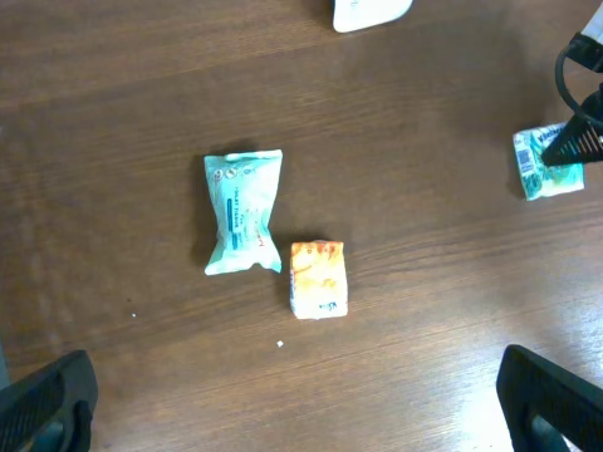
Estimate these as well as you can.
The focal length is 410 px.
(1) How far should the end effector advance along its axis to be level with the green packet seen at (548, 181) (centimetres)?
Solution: The green packet seen at (548, 181): 34.1cm.
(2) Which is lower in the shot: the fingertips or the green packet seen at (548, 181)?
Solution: In the shot, the fingertips appear lower than the green packet seen at (548, 181).
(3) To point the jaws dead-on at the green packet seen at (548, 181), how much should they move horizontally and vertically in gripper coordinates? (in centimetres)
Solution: The in-plane displacement from the gripper axis to the green packet seen at (548, 181) amounts to 26.5cm to the right and 7.5cm down.
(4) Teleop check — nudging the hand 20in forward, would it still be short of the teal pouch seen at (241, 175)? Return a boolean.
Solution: false
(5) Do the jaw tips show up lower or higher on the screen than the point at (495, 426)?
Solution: In the image, the jaw tips appear higher than the point at (495, 426).
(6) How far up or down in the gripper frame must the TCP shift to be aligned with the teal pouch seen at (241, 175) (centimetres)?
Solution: The up/down move of the end effector in its own frame that lines it up with the teal pouch seen at (241, 175) is 5.6cm down.
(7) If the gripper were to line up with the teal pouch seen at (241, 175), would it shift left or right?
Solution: The answer is left.
